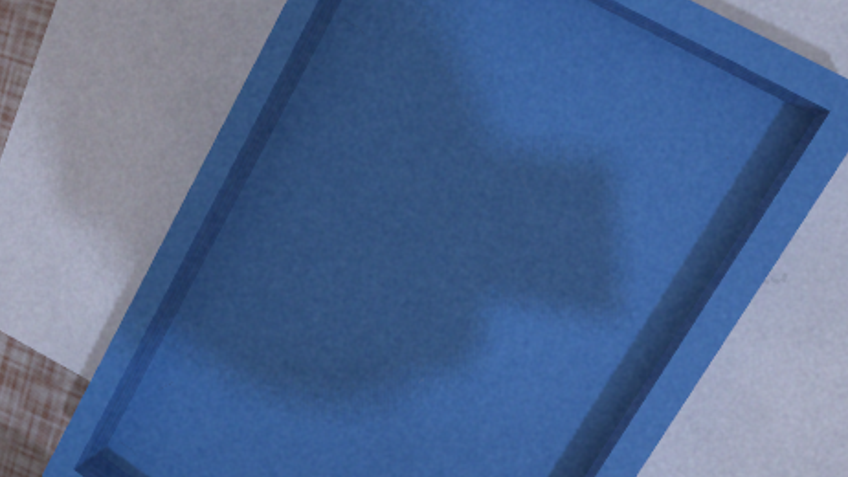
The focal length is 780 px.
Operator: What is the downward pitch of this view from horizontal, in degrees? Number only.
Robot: 77
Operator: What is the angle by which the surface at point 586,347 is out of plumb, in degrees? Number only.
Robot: 90
